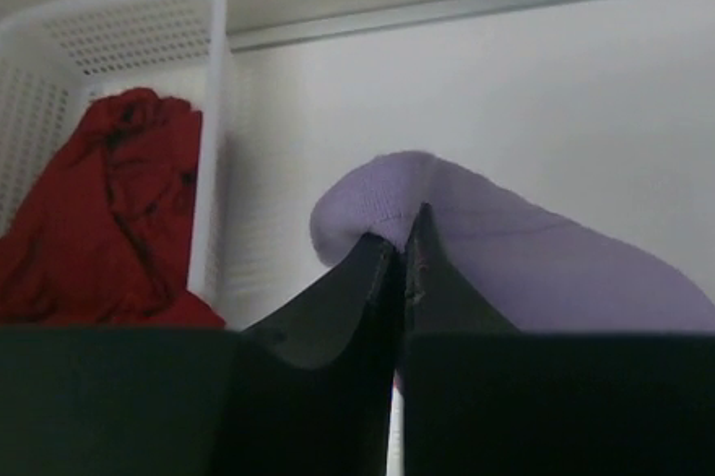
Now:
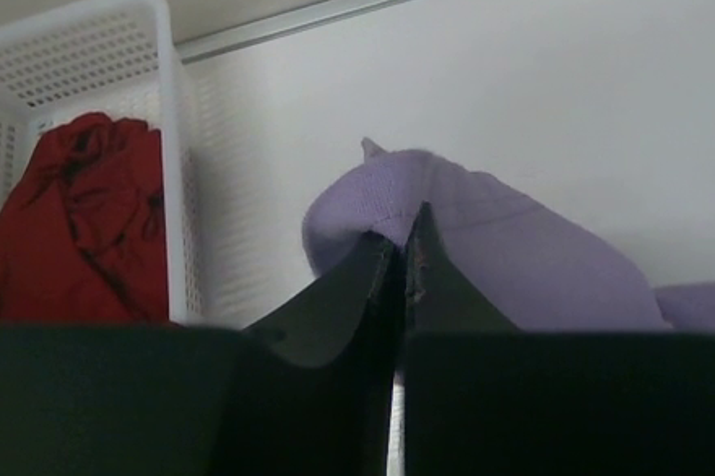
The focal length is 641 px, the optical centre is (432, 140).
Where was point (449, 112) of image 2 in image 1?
[476, 132]
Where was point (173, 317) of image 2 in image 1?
[190, 289]
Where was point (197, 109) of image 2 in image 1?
[239, 97]
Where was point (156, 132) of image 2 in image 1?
[198, 113]
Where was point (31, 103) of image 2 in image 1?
[87, 71]
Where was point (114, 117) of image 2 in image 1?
[161, 95]
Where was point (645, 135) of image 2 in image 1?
[663, 179]
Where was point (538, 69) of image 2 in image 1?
[568, 101]
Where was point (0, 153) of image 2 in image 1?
[52, 114]
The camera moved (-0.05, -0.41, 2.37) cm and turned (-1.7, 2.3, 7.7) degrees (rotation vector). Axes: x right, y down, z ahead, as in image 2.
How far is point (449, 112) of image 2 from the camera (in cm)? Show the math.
Same point in image 1: (476, 132)
Lens distortion: small
With the camera's turn undone = (476, 132) rotated by (1.7, -2.3, -7.7) degrees = (448, 109)
Shift in y = 109 − 112 = -3 px, too small to triangulate
Depth by eye ≈ 60.3 cm
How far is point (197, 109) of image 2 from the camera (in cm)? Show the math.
Same point in image 1: (239, 97)
Lens distortion: small
With the camera's turn undone = (239, 97) rotated by (1.7, -2.3, -7.7) degrees = (205, 106)
Shift in x = 205 − 197 = 8 px, too small to triangulate
Depth by eye ≈ 65.3 cm
